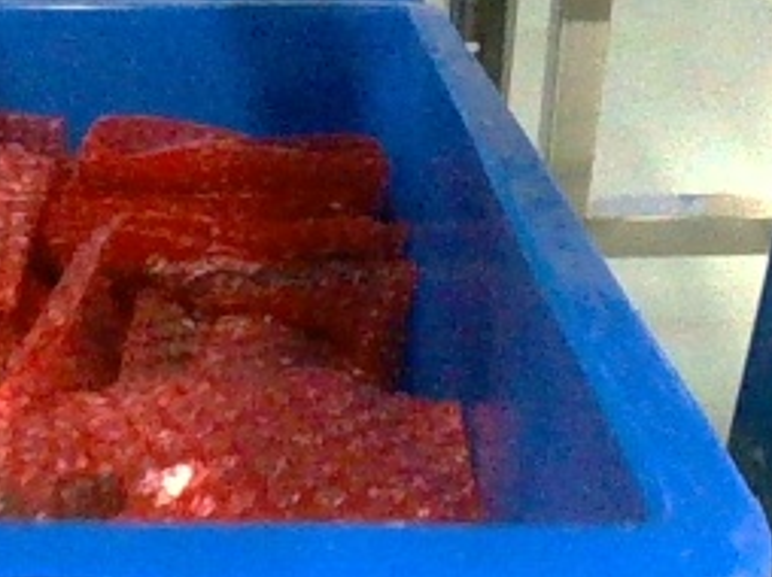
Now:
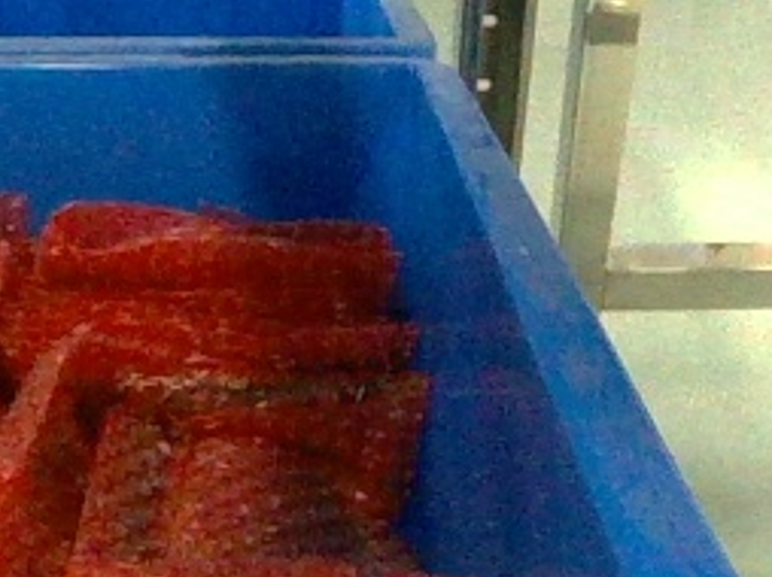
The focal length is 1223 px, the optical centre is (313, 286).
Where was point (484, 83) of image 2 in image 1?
[472, 44]
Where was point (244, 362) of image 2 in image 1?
[257, 251]
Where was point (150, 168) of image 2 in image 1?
[171, 98]
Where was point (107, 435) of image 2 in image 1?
[140, 309]
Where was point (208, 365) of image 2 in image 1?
[225, 253]
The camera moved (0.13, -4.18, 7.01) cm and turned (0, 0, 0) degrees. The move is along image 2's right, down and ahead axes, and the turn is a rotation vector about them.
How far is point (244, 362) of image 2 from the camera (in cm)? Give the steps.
Same point in image 1: (257, 251)
Lens distortion: small
With the camera's turn undone = (257, 251) rotated by (0, 0, 0) degrees = (257, 251)
Shift in y = 251 - 362 = -111 px
Pixels from centre = 251 - 286 = -35 px
Depth = (focal length · move down - pixels from centre · move ahead) / shift = (1223 · (-4.18) - (-35) · 7.01) / (-111) = (-5112.14 - (-245.35)) / (-111) = -4866.79 / (-111) = 43.8 cm
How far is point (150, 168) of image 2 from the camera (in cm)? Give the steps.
Same point in image 1: (171, 98)
Lens distortion: small
With the camera's turn undone = (171, 98) rotated by (0, 0, 0) degrees = (171, 98)
Shift in y = 98 - 168 = -70 px
Pixels from centre = 98 - 286 = -188 px
Depth = (focal length · move down - pixels from centre · move ahead) / shift = (1223 · (-4.18) - (-188) · 7.01) / (-70) = (-5112.14 - (-1317.88)) / (-70) = -3794.26 / (-70) = 54.2 cm
